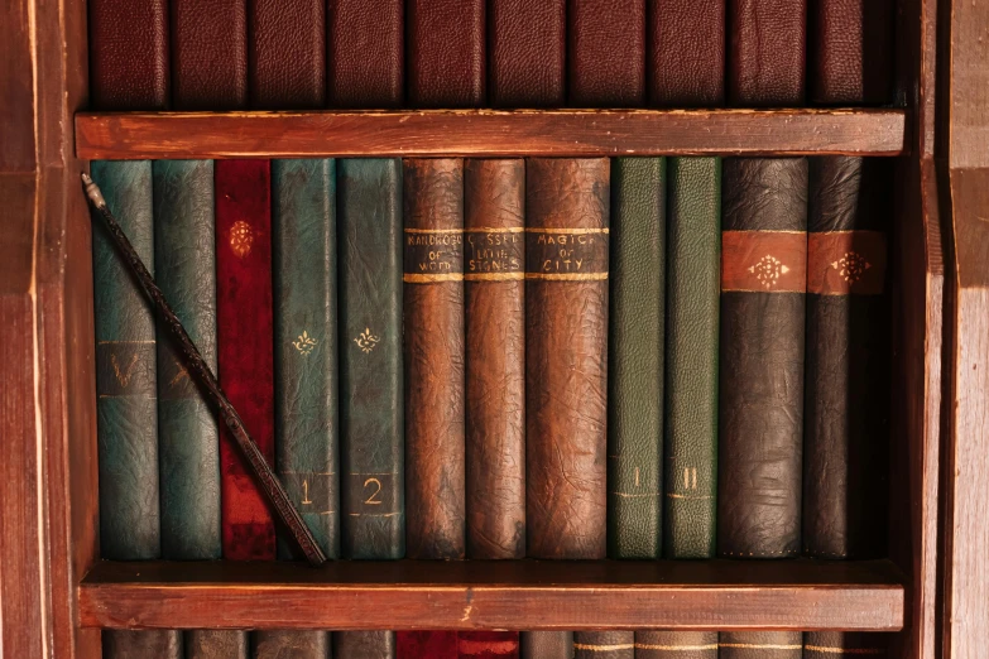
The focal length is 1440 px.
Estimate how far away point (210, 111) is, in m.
0.902
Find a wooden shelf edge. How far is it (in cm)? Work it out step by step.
Position in the image: (493, 134)
Endpoints: (76, 134), (903, 134)
Span in the image = 903 − 76 = 827 px
Real span ≈ 51.0 cm
Depth = focal length × real span / span in the image = 1440 × 51.0 / 827 = 88.8 cm
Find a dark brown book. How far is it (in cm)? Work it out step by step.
Position in the image: (433, 359)
Endpoints: (433, 162), (433, 556)
Span in the image = 556 − 162 = 394 px
Real span ≈ 25.0 cm
Depth = focal length × real span / span in the image = 1440 × 25.0 / 394 = 91.4 cm
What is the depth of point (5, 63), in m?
0.882
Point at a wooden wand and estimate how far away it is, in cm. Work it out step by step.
Position in the image: (211, 385)
Endpoints: (82, 177), (321, 563)
Span in the image = √((321 − 82)² + (563 − 177)²) = 454 px
Real span ≈ 28.6 cm
Depth = focal length × real span / span in the image = 1440 × 28.6 / 454 = 90.7 cm
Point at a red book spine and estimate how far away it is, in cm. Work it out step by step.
Position in the image: (245, 346)
Endpoints: (241, 160), (249, 558)
Span in the image = √((249 − 241)² + (558 − 160)²) = 398 px
Real span ≈ 25.4 cm
Depth = focal length × real span / span in the image = 1440 × 25.4 / 398 = 91.9 cm
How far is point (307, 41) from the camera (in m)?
0.911
